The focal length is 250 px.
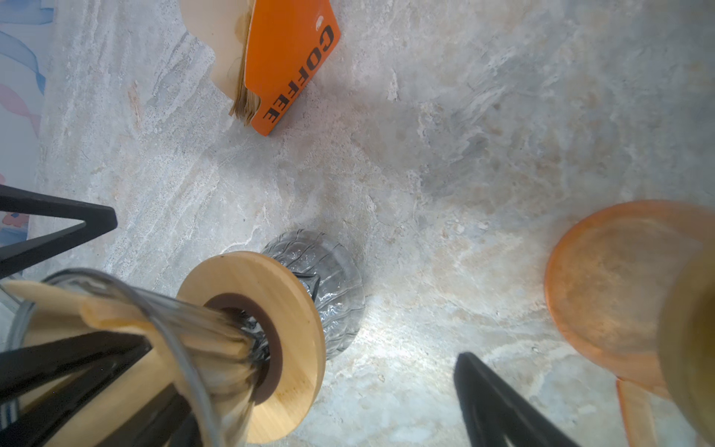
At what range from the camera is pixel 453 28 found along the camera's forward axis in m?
0.197

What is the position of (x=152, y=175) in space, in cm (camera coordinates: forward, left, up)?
(31.0, 23.0, 5.6)

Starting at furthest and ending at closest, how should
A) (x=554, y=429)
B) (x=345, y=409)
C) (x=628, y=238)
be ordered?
(x=345, y=409), (x=628, y=238), (x=554, y=429)

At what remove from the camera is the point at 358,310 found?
207mm

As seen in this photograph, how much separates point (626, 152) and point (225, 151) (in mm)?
333

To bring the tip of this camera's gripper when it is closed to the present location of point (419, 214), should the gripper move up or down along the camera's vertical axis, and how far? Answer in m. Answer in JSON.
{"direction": "up", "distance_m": 0.058}

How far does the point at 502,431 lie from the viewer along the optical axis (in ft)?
0.256

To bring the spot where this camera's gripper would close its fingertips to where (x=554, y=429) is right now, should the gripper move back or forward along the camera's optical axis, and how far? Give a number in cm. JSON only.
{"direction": "back", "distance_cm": 3.0}

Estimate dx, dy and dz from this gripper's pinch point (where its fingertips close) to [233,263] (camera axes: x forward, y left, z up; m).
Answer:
(0.044, 0.057, 0.030)

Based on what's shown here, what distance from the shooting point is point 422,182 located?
209 millimetres

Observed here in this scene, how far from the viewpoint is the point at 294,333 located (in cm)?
12.7

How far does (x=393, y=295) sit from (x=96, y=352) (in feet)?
0.617

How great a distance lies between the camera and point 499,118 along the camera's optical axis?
189 mm

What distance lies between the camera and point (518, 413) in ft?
0.226

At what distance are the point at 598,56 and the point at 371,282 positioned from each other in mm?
221

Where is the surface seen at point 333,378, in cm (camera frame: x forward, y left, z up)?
(24.1, 0.5, -14.0)

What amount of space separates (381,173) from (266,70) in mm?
115

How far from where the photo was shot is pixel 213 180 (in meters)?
0.280

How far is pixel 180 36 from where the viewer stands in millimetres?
287

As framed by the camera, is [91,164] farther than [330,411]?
Yes

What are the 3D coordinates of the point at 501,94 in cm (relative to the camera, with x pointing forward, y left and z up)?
(18.8, -12.3, 9.1)

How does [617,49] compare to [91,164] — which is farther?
[91,164]

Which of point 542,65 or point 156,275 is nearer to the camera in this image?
point 542,65

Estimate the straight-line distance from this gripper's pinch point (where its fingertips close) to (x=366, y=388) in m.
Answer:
0.167

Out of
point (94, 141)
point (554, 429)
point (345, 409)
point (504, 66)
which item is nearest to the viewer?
point (554, 429)

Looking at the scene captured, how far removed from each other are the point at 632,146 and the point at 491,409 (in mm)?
198
